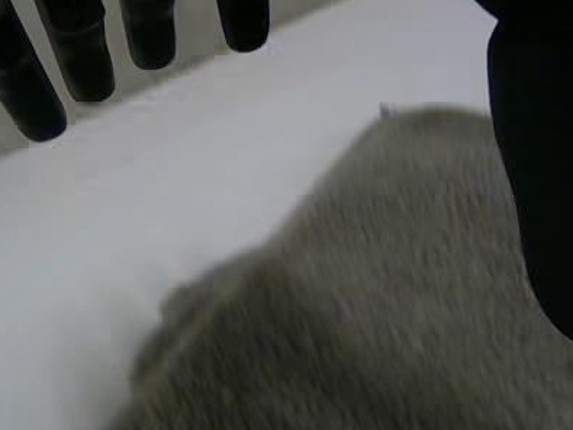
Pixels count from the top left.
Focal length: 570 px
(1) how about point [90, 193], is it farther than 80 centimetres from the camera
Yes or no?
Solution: no
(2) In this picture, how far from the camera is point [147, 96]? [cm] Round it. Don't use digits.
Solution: sixty centimetres
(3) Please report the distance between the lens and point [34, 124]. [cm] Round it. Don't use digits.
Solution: twelve centimetres
